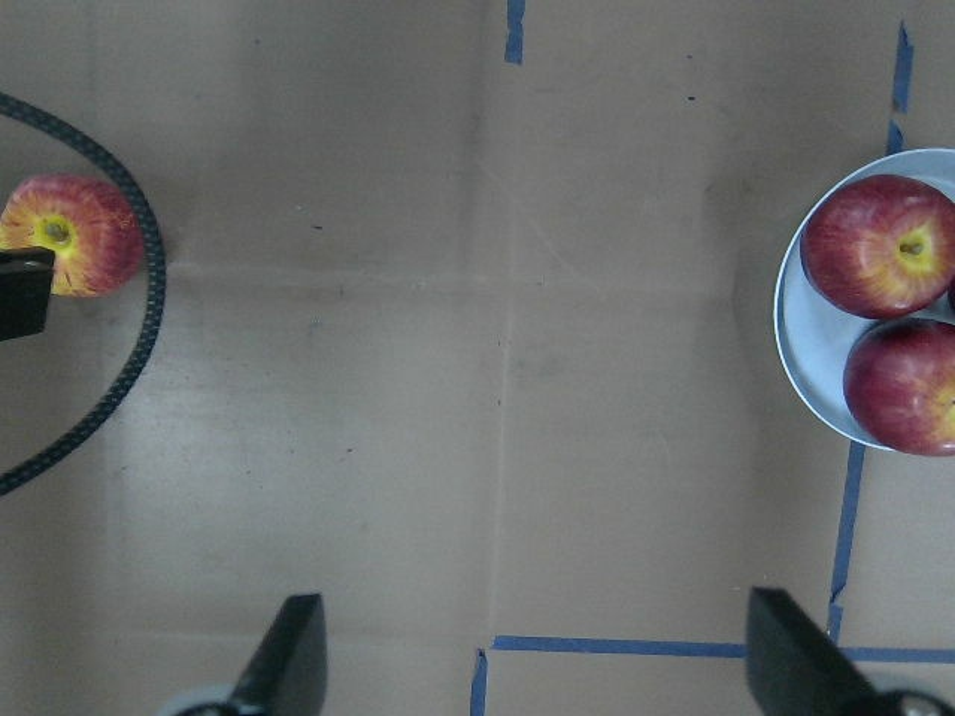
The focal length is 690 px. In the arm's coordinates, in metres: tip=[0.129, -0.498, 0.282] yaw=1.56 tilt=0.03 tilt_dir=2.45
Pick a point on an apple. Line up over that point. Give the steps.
Apple: pixel (81, 217)
Where the gripper would land: (493, 416)
Gap right in the picture: about -0.215 m
Gap up in the picture: about 0.121 m
Picture right, in the arm's axes = (cos(yaw), sin(yaw)) = (cos(1.56), sin(1.56)) = (0.011, 1.000)
Picture up, in the arm's axes = (-sin(yaw), cos(yaw)) = (-1.000, 0.011)
Move = gap right * picture right + gap up * picture up = -0.215 * (0.011, 1.000) + 0.121 * (-1.000, 0.011) = (-0.123, -0.214) m
Target = tip + move = (0.129, -0.498) + (-0.123, -0.214) = (0.006, -0.712) m
Length of the move = sqrt((-0.123)^2 + (-0.214)^2) = 0.247 m
Lined up before moving (within 0.02 m)? 0.247 >= 0.02, so no
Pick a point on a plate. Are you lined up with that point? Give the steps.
Plate: pixel (816, 334)
Where the gripper would land: (493, 416)
Gap right in the picture: about 0.201 m
Gap up in the picture: about 0.049 m
Picture right, in the arm's axes = (cos(yaw), sin(yaw)) = (cos(1.56), sin(1.56)) = (0.011, 1.000)
Picture up, in the arm's axes = (-sin(yaw), cos(yaw)) = (-1.000, 0.011)
Move = gap right * picture right + gap up * picture up = 0.201 * (0.011, 1.000) + 0.049 * (-1.000, 0.011) = (-0.047, 0.202) m
Target = tip + move = (0.129, -0.498) + (-0.047, 0.202) = (0.082, -0.296) m
Length of the move = sqrt((-0.047)^2 + 0.202^2) = 0.207 m
Lined up (within 0.02 m)? 0.207 >= 0.02, so no
